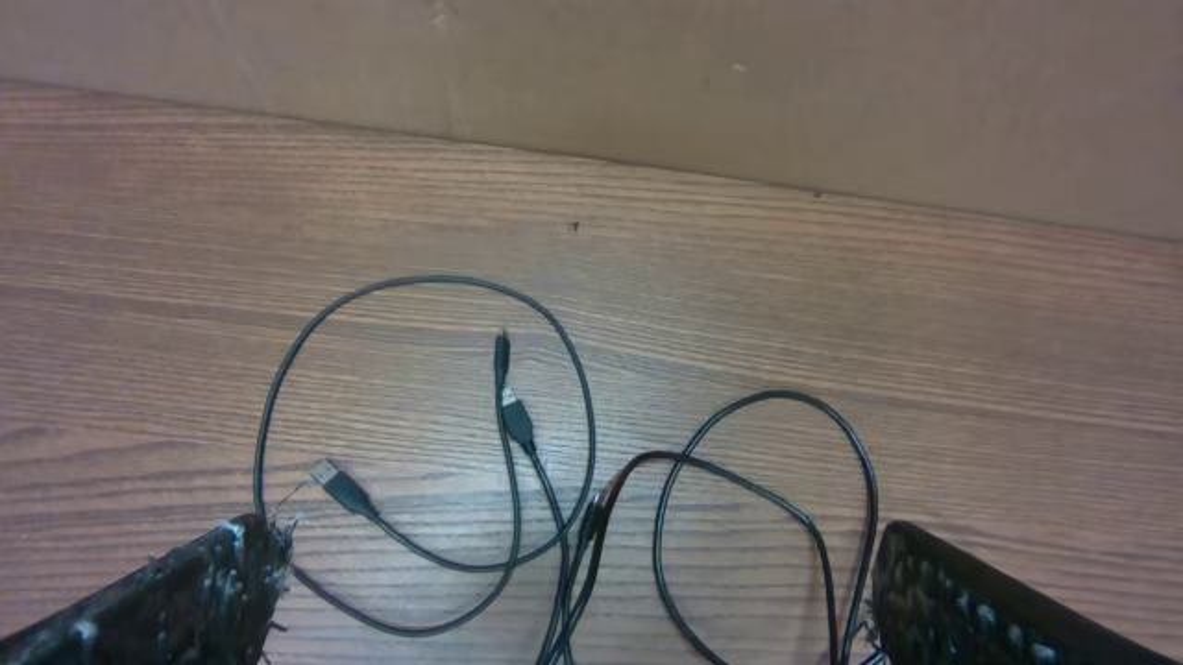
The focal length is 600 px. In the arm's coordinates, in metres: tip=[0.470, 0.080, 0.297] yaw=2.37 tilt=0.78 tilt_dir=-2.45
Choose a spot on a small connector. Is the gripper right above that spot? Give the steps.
Small connector: at (342, 488)
Going straight down, the gripper lands at: (537, 544)
Gap right in the image ≈ -0.125 m
Gap up in the image ≈ 0.032 m
Image right, in the arm's axes = (cos(yaw), sin(yaw)) = (cos(2.37), sin(2.37)) = (-0.717, 0.697)
Image up, in the arm's axes = (-sin(yaw), cos(yaw)) = (-0.697, -0.717)
Move = gap right × image right + gap up × image up = -0.125 × (-0.717, 0.697) + 0.032 × (-0.697, -0.717) = (0.067, -0.110) m
New position = tip + move = (0.470, 0.080) + (0.067, -0.110) = (0.537, -0.030) m
Length of the move = √(0.067² + (-0.110)²) = 0.129 m
Lined up (within 0.02 m)? 0.129 ≥ 0.02, so no
